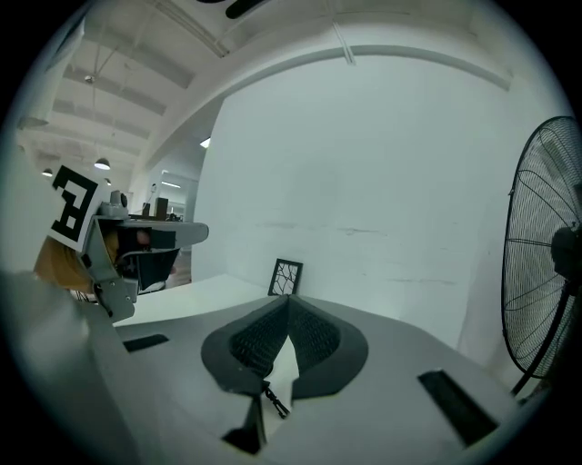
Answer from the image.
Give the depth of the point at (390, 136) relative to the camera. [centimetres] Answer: around 39.3 cm
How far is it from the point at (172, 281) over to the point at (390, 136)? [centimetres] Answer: around 304.8 cm
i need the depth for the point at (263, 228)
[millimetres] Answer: around 601 mm
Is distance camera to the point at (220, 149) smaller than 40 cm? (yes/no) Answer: no
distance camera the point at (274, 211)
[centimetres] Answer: around 58.3 cm
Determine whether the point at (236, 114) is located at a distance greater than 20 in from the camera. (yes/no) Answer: yes
